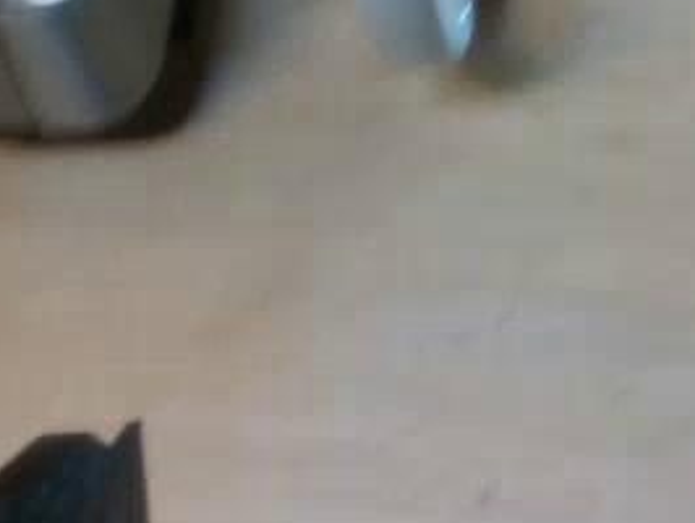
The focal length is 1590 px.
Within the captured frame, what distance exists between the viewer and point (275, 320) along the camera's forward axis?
342 millimetres

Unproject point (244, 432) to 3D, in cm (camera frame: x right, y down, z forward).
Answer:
(-2.1, 3.5, 33.3)

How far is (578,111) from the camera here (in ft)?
1.13

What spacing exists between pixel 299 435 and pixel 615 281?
2.82 inches

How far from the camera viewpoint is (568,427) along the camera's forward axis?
1.033 feet

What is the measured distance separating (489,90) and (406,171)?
27mm

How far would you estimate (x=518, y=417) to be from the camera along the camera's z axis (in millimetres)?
319

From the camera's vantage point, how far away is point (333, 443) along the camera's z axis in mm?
327

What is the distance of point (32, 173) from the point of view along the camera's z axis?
375 millimetres

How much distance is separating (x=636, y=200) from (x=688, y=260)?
18mm

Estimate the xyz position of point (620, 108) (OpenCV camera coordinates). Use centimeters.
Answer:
(5.9, -3.3, 34.3)

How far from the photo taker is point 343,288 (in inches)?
13.43

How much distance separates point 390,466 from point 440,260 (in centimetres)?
4.6

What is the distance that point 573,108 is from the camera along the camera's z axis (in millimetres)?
346

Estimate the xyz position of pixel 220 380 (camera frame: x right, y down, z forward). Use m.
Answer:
(-0.026, 0.025, 0.339)

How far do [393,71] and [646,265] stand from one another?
0.253 feet

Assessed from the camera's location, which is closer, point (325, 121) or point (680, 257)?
point (680, 257)

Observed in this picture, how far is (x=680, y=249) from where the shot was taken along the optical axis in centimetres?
32.5

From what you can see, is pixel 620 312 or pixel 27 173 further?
pixel 27 173

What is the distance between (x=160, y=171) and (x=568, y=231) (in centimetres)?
9.5
